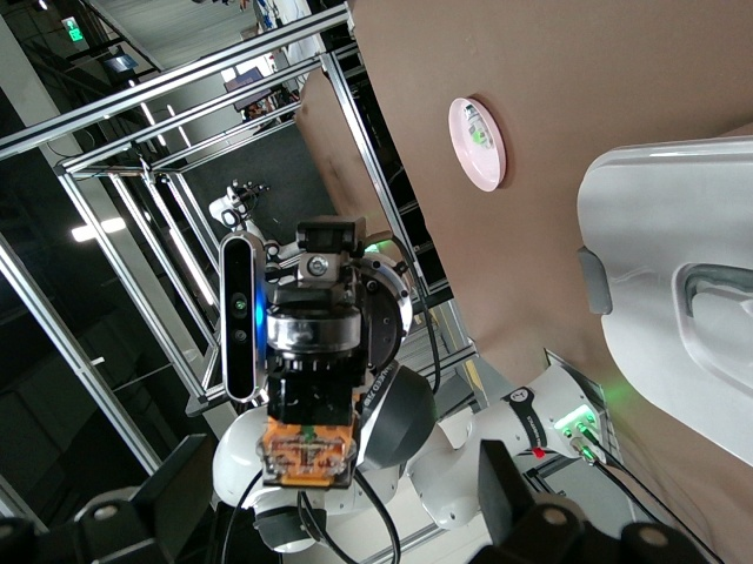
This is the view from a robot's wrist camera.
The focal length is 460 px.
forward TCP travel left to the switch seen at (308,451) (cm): 10.4
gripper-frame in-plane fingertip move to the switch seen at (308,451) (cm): left: 3.1 / down: 5.4
